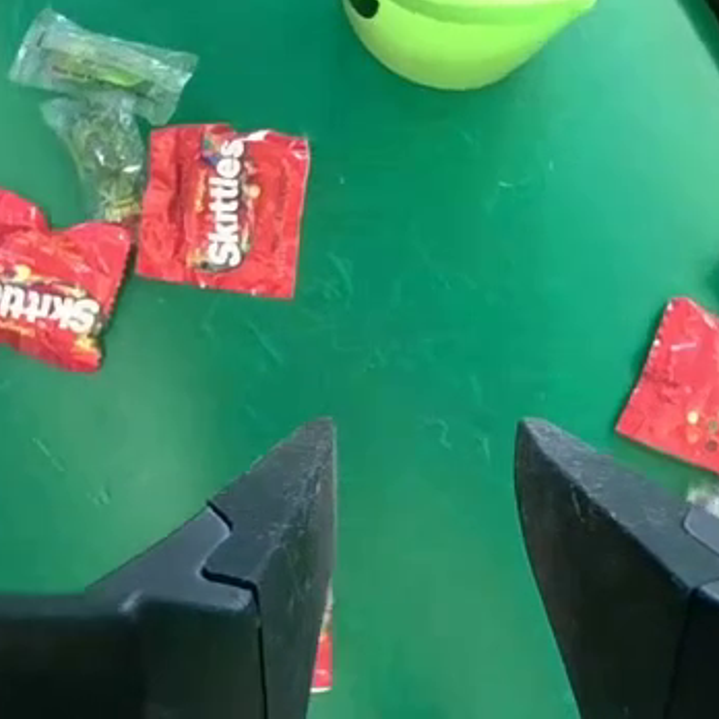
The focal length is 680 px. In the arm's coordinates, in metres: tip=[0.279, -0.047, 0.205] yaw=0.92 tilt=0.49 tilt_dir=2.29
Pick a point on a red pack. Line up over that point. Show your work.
Red pack: pixel (228, 178)
Spot straight below the gripper: (352, 433)
Offset right in the image ≈ -0.060 m
Offset up in the image ≈ 0.117 m
Image right, in the arm's axes = (cos(yaw), sin(yaw)) = (cos(0.92), sin(0.92)) = (0.606, 0.796)
Image up, in the arm's axes = (-sin(yaw), cos(yaw)) = (-0.796, 0.606)
Move = offset right × image right + offset up × image up = -0.060 × (0.606, 0.796) + 0.117 × (-0.796, 0.606) = (-0.129, 0.023) m
Goal = tip + move = (0.279, -0.047) + (-0.129, 0.023) = (0.150, -0.024) m
Distance to move = √((-0.129)² + 0.023²) = 0.131 m
Already lined up (within 0.02 m)? 0.131 ≥ 0.02, so no
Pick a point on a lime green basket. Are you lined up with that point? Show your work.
Lime green basket: pixel (453, 29)
Spot straight below the gripper: (352, 433)
Offset right in the image ≈ 0.034 m
Offset up in the image ≈ 0.164 m
Image right, in the arm's axes = (cos(yaw), sin(yaw)) = (cos(0.92), sin(0.92)) = (0.606, 0.796)
Image up, in the arm's axes = (-sin(yaw), cos(yaw)) = (-0.796, 0.606)
Move = offset right × image right + offset up × image up = 0.034 × (0.606, 0.796) + 0.164 × (-0.796, 0.606) = (-0.110, 0.126) m
Goal = tip + move = (0.279, -0.047) + (-0.110, 0.126) = (0.169, 0.079) m
Distance to move = √((-0.110)² + 0.126²) = 0.167 m
Lined up (within 0.02 m)? 0.167 ≥ 0.02, so no
